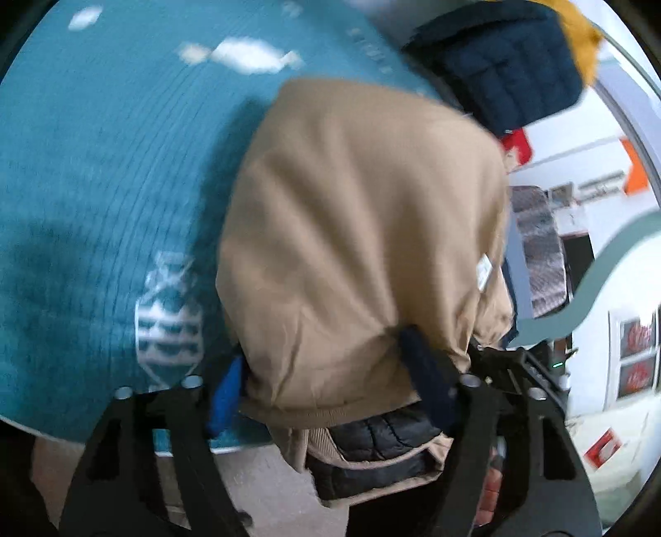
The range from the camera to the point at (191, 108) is 15.7 centimeters.
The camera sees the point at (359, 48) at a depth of 42.8 centimeters.
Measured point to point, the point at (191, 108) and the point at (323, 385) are 22.1 centimeters apart.
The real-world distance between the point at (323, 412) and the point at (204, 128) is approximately 21.1 centimeters.
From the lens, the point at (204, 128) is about 16.3 centimeters away.
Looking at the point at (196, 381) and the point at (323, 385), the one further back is the point at (323, 385).
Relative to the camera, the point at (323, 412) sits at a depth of 10.6 centimeters.
